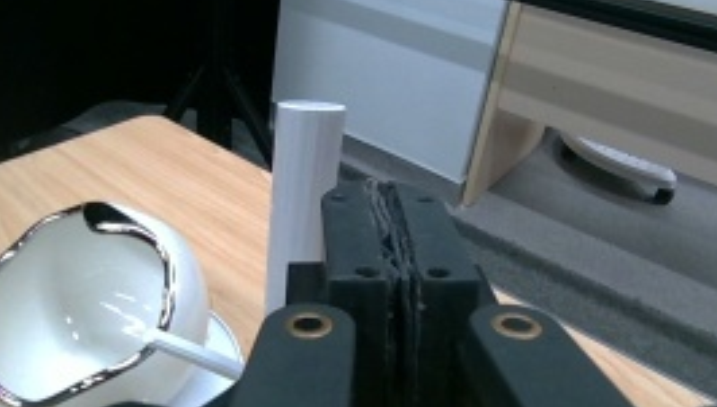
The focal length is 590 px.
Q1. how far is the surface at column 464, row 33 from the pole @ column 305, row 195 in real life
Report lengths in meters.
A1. In the real scene, the pole @ column 305, row 195 and the surface at column 464, row 33 are separated by 1.43 m, point to point.

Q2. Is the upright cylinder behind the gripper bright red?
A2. No, it's white.

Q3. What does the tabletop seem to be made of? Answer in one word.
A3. Wood

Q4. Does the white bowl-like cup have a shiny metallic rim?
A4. Yes, it does.

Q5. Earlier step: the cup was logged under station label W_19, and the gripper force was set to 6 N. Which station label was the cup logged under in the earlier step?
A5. W_19

